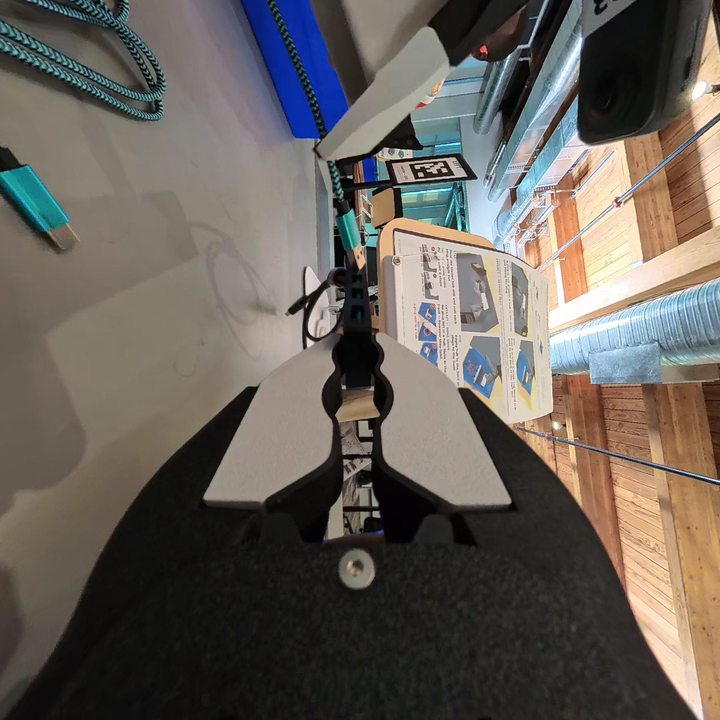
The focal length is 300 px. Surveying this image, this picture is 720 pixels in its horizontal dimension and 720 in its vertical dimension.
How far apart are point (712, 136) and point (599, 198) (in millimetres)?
1277

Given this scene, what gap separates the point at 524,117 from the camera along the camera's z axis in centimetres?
393.2

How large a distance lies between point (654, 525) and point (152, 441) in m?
4.582

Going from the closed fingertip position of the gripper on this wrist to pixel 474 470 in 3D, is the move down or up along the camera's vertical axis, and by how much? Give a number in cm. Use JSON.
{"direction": "down", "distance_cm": 3.5}

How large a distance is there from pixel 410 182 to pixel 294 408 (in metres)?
1.249

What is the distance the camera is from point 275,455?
0.239ft

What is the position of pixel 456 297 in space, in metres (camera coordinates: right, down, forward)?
(0.147, -0.095, 0.459)

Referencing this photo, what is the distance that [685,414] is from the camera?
252.0cm

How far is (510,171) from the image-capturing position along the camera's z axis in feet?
15.187

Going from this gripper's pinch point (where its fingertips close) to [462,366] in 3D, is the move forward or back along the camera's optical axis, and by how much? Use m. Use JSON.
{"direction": "forward", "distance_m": 0.309}

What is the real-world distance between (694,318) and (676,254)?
72.6cm

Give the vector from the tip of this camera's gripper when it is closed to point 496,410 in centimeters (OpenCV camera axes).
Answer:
(21.4, 8.8, 33.0)

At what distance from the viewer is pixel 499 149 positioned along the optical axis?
484.8cm

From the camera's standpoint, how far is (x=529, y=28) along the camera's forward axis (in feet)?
12.541

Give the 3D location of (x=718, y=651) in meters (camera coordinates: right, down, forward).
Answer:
(2.775, 2.258, 2.337)

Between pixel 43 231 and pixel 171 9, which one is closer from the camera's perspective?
pixel 43 231

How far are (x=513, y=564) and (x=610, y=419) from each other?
473.0 cm

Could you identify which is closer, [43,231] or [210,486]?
[210,486]

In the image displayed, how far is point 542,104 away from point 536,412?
4643mm

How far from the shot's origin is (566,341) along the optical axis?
9.862ft

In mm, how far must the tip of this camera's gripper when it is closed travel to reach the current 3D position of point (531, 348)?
514

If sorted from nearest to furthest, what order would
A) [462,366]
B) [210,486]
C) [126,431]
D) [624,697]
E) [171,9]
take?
[624,697] → [210,486] → [126,431] → [171,9] → [462,366]

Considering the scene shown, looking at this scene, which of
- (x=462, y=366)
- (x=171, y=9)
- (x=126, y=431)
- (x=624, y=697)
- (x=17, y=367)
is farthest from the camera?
(x=462, y=366)

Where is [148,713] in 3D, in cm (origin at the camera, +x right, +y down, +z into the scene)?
(-2.5, 4.2, 3.6)

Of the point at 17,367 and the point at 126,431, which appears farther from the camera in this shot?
the point at 126,431

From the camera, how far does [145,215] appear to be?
15.0 centimetres

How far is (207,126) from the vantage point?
20.9 centimetres
